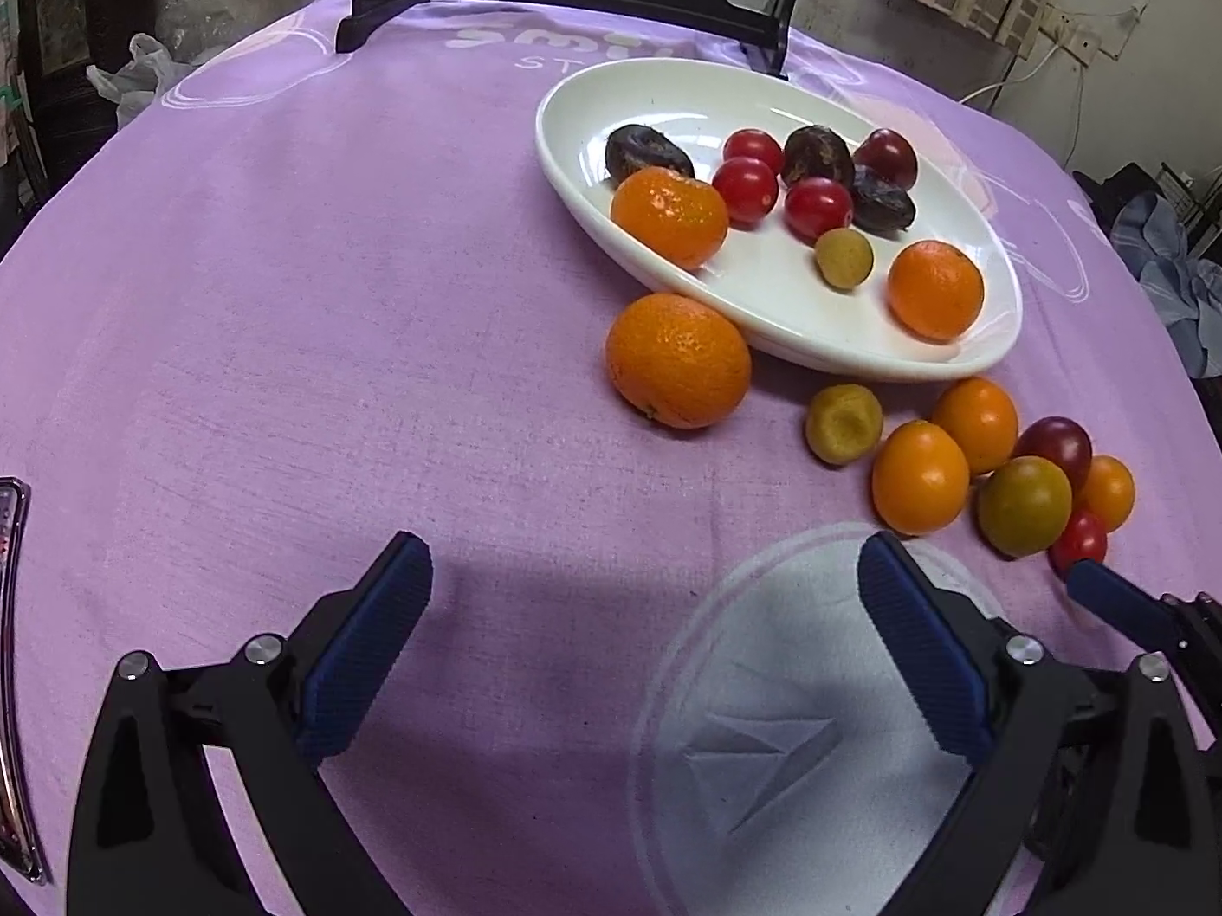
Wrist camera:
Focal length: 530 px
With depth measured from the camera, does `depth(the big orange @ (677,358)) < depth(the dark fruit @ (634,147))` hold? yes
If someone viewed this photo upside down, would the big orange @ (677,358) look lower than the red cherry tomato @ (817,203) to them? no
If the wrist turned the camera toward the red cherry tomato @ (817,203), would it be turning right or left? right
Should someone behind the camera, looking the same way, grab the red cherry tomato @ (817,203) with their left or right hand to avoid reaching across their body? right
